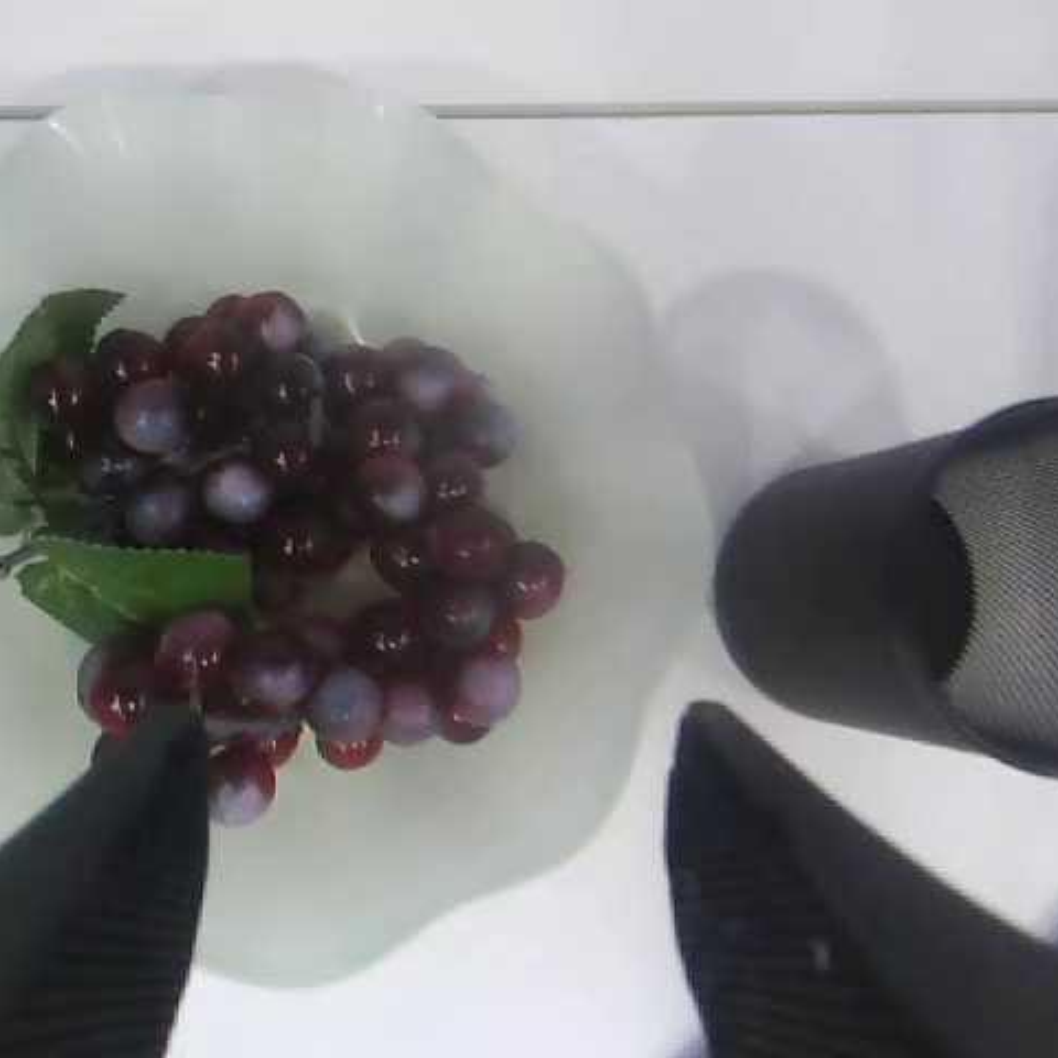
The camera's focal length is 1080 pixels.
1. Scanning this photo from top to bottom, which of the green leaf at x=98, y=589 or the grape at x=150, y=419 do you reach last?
the green leaf
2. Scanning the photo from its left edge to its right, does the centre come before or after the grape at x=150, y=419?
after
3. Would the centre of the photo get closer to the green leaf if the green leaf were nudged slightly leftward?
no
